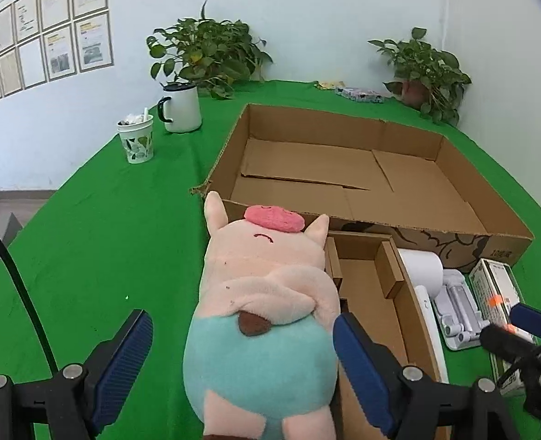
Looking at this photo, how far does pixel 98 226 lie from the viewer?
1.112 ft

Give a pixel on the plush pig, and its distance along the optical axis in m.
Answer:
(263, 314), 0.144 m

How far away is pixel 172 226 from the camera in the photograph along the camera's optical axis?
1.142 ft

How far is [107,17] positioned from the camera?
3.281 ft

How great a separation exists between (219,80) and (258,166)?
2.131ft

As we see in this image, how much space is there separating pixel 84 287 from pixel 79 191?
0.771 ft

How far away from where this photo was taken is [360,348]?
86 mm

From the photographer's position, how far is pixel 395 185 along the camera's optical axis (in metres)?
0.466

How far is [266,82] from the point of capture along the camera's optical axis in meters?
1.156

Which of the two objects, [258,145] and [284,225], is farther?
[258,145]

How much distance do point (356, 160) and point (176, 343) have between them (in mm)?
461

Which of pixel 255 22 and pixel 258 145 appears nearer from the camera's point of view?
pixel 258 145

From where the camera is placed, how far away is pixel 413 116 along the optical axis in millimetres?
963

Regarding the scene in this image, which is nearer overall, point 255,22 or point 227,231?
point 227,231

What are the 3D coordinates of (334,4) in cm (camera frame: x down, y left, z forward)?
(-95.5, -30.7, 96.6)

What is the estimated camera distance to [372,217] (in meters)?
0.386

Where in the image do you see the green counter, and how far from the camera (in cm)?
(92, 259), 29.0 cm

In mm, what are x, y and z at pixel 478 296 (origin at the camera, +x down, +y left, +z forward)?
(87, -257, 268)

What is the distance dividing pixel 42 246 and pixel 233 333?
338mm

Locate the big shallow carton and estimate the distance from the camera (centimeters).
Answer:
[355,180], 46.8 centimeters
